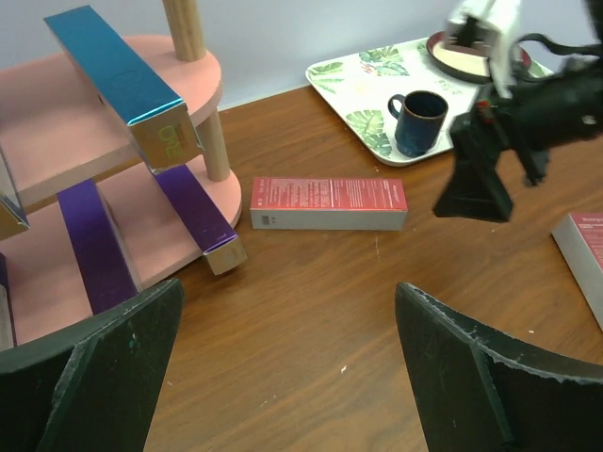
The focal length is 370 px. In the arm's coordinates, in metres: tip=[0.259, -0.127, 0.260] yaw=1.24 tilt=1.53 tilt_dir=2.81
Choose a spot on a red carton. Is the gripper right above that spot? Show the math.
Red carton: at (285, 202)
Where the gripper would land: (297, 423)
Offset right in the image ≈ -0.017 m
Offset up in the image ≈ 0.237 m
Image right, in the arm's axes = (cos(yaw), sin(yaw)) = (cos(1.24), sin(1.24)) = (0.325, 0.946)
Image up, in the arm's axes = (-sin(yaw), cos(yaw)) = (-0.946, 0.325)
Move = offset right × image right + offset up × image up = -0.017 × (0.325, 0.946) + 0.237 × (-0.946, 0.325) = (-0.230, 0.061) m
Goal = tip + move = (0.259, -0.127) + (-0.230, 0.061) = (0.029, -0.066) m
Length of the move = √((-0.230)² + 0.061²) = 0.238 m
Lined up (within 0.02 m)? 0.238 ≥ 0.02, so no
